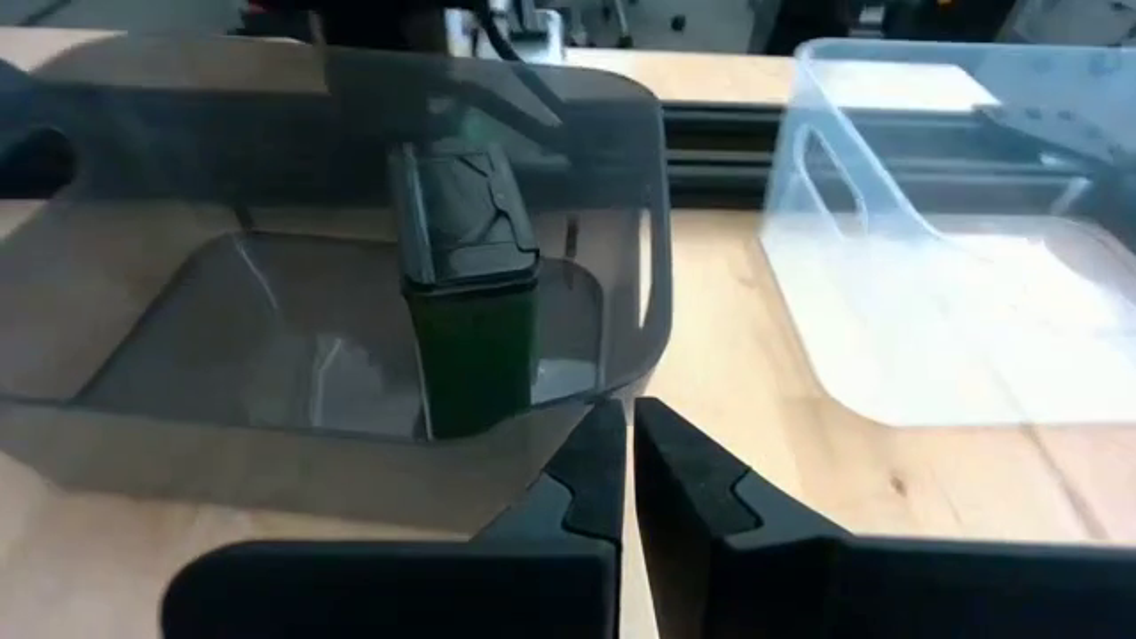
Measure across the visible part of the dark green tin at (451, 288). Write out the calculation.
Actual size ≈ 3.0 cm
Endpoints: (404, 292), (536, 281)
Size in the image = √((536 - 404)² + (292 - 281)²) = 132 px
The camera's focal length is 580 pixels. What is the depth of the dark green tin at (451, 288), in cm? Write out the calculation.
Depth = focal length · actual size / size in the image = 580 · 3.0 / 132 = 13.2 cm
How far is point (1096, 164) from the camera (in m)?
0.287
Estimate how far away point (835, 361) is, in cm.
22.3
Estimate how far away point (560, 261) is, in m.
0.248
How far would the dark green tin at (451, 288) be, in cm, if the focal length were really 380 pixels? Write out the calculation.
Depth = focal length · actual size / size in the image = 380 · 3.0 / 132 = 8.6 cm
